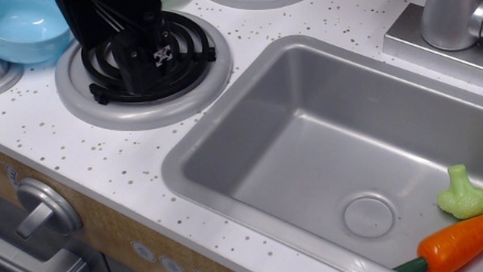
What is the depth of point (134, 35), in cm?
34.1
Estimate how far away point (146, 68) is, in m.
0.373
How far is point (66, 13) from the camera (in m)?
0.385
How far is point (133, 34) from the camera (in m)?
0.342
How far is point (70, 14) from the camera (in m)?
0.388
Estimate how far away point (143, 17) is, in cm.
33.0
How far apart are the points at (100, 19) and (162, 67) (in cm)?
5.8
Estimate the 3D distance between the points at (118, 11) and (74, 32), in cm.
8.2
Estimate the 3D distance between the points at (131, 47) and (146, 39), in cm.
0.9
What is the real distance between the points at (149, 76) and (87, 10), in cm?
5.9
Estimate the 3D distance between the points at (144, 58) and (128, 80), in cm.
2.3
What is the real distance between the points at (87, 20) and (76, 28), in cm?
0.8
